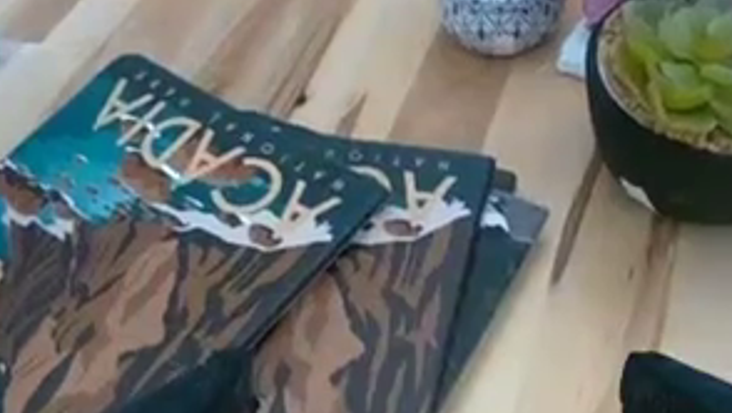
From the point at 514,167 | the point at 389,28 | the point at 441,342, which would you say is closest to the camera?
the point at 441,342

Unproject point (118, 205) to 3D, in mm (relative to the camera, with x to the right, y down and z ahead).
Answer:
(-113, 0, 365)

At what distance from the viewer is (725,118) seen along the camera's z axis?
294 mm

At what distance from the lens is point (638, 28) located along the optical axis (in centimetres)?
30.7

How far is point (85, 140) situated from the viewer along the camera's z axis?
39.6 centimetres

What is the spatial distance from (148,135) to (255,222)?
0.09 metres

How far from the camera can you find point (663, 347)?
0.30 m

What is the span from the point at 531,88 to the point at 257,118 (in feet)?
0.45

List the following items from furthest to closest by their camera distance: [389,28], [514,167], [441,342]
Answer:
[389,28]
[514,167]
[441,342]

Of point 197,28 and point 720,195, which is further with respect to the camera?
point 197,28

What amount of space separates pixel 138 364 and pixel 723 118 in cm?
23.6

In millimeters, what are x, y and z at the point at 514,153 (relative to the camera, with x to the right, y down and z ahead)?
(68, -24, 378)

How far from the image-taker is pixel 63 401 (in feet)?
1.01

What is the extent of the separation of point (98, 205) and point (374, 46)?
0.17 metres

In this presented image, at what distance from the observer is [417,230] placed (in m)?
0.32

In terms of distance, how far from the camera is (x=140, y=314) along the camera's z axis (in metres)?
0.32

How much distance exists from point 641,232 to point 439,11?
0.594ft

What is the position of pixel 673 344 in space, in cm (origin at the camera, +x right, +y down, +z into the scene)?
(11.6, 5.2, 30.5)

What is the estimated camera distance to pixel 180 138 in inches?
15.08

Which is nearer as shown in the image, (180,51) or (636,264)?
(636,264)

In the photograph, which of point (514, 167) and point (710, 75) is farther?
point (514, 167)

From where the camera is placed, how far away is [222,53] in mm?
452

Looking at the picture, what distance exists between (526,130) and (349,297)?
0.442ft
